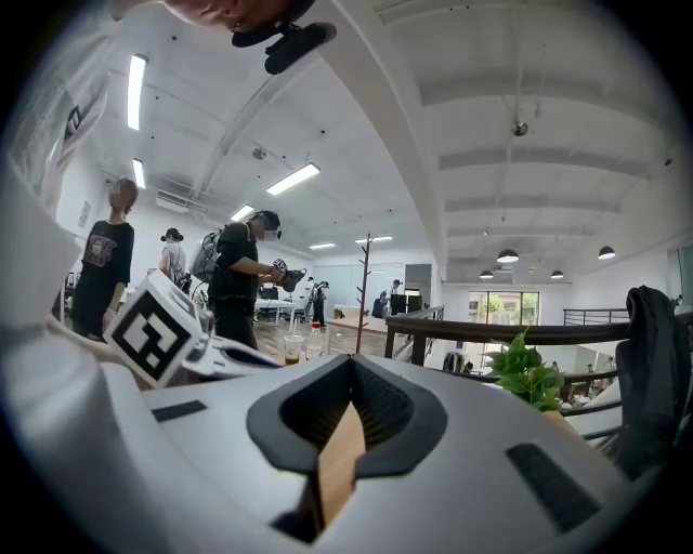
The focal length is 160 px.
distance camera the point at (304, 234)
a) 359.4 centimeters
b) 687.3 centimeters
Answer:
b
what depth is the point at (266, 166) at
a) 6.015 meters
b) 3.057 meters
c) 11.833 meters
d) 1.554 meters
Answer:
b
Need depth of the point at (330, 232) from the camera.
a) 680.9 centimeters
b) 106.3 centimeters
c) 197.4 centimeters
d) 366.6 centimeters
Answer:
a
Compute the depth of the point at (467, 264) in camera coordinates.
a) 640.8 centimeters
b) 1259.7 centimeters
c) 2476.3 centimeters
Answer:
a
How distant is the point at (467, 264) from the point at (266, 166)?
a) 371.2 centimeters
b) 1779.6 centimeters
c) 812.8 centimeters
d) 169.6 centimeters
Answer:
c
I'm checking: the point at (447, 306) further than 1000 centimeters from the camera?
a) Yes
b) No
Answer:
b
